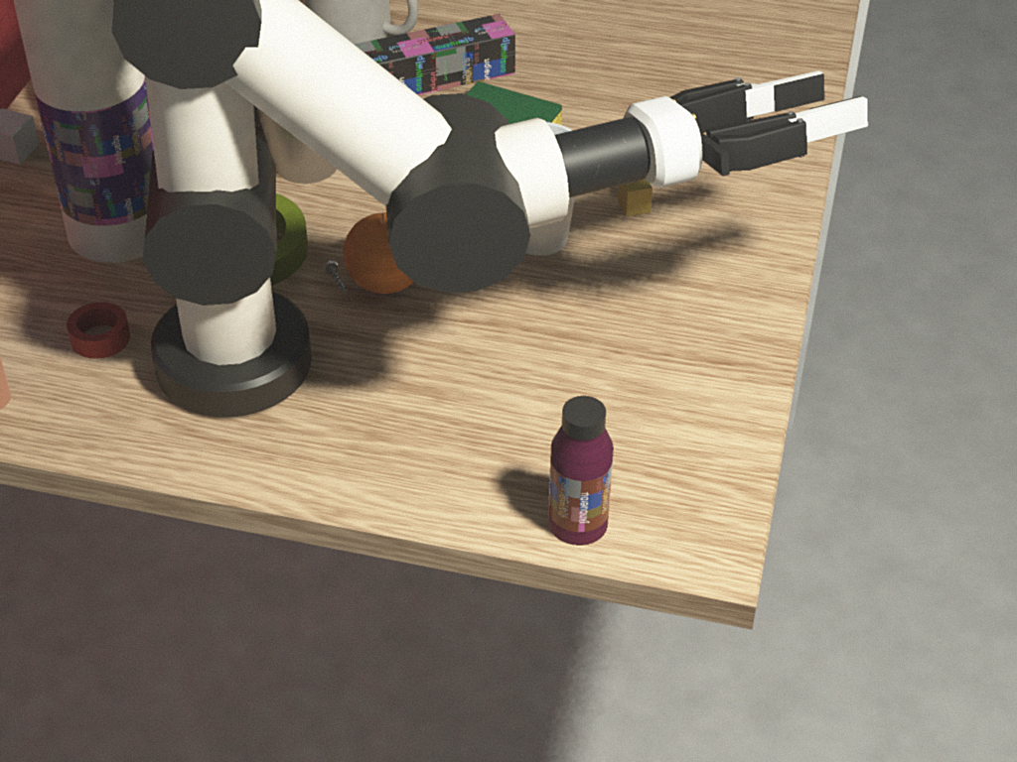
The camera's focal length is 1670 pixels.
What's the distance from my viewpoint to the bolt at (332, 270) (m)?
1.40 m
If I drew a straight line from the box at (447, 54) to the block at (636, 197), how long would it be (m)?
0.26 m
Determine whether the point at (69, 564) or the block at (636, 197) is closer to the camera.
the block at (636, 197)
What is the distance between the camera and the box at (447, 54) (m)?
1.58 m
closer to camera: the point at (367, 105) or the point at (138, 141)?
the point at (367, 105)
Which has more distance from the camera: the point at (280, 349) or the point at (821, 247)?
the point at (821, 247)
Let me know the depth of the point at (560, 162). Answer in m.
1.12 m
